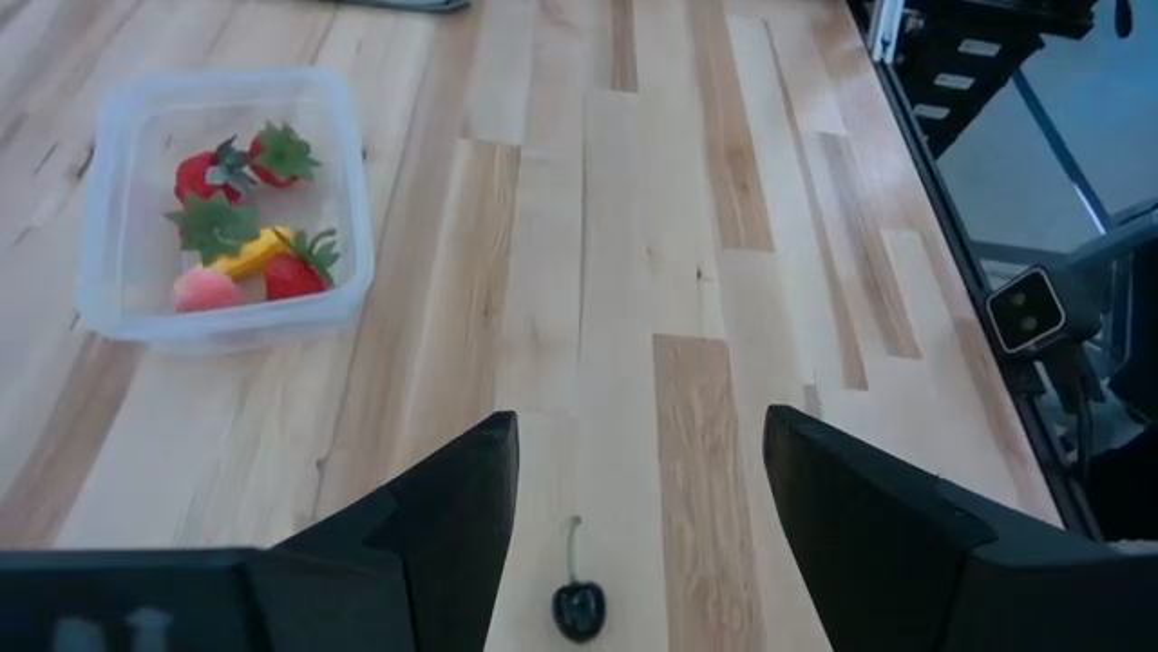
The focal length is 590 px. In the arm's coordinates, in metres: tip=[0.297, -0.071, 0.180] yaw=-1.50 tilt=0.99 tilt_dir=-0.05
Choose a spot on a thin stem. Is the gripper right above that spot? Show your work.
Thin stem: at (576, 547)
Spot straight below the gripper: (528, 619)
Gap right in the picture ≈ 0.020 m
Gap up in the picture ≈ 0.032 m
Picture right, in the arm's axes = (cos(yaw), sin(yaw)) = (cos(-1.50), sin(-1.50)) = (0.071, -0.997)
Picture up, in the arm's axes = (-sin(yaw), cos(yaw)) = (0.997, 0.071)
Move = gap right × picture right + gap up × picture up = 0.020 × (0.071, -0.997) + 0.032 × (0.997, 0.071) = (0.033, -0.018) m
New position = tip + move = (0.297, -0.071) + (0.033, -0.018) = (0.330, -0.089) m
Length of the move = √(0.033² + (-0.018)²) = 0.038 m
Lined up (within 0.02 m)? 0.038 ≥ 0.02, so no
